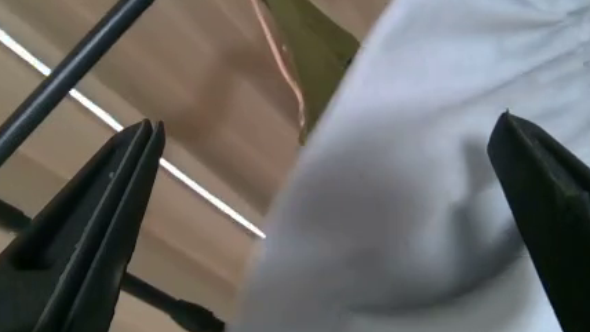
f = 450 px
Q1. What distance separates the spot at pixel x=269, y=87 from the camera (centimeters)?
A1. 76.9

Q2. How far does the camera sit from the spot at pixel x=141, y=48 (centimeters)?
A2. 62.8

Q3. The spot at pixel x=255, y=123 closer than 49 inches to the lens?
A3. Yes.

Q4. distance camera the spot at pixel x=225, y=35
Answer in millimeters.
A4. 688

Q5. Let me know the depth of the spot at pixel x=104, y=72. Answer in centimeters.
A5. 61.6

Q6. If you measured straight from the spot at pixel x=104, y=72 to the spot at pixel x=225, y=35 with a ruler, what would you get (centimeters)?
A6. 18.9

